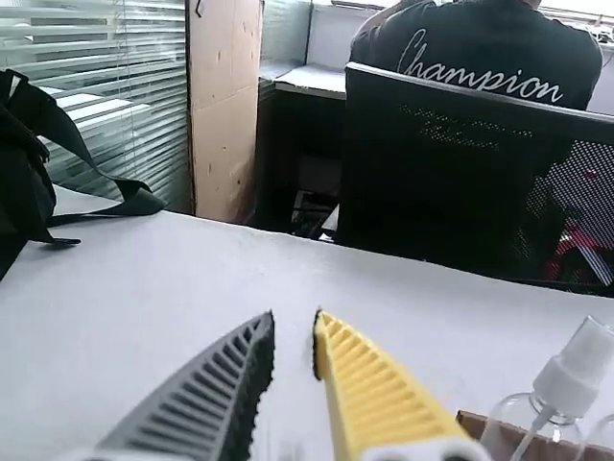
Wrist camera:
* **measured depth of the point at (x=418, y=296):** 43.0 cm
* **farther one between the point at (x=239, y=310) and the point at (x=324, y=170):** The point at (x=324, y=170)
* **distance camera to the point at (x=538, y=268):** 59.5 cm
* **nearer to lens (the point at (x=345, y=300) / the point at (x=120, y=356)):** The point at (x=120, y=356)
* **the point at (x=451, y=341) z-depth:** 37.5 cm
